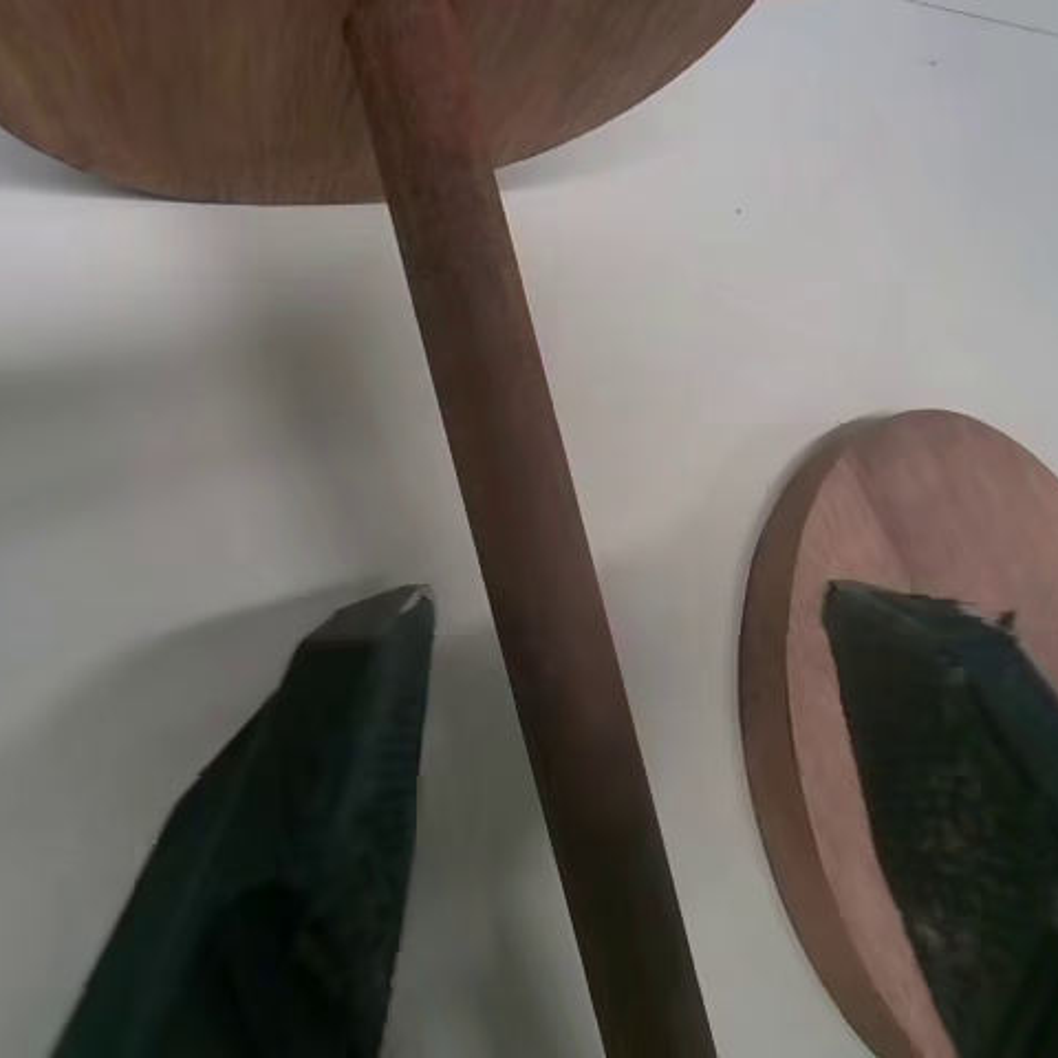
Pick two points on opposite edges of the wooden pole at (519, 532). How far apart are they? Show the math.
True size ~ 1.2 cm
Opposite edges: (476, 543), (580, 517)
Apparent size = sqrt((580 - 476)**2 + (543 - 517)**2) = 107 px
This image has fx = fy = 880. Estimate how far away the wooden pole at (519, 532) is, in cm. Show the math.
Depth = focal length * true size / apparent size = 880 * 1.2 / 107 = 9.9 cm
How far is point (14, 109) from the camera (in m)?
0.10
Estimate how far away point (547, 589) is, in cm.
9.5
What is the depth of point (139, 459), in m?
0.11
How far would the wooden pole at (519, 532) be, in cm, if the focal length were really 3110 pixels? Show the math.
Depth = focal length * true size / apparent size = 3110 * 1.2 / 107 = 34.9 cm
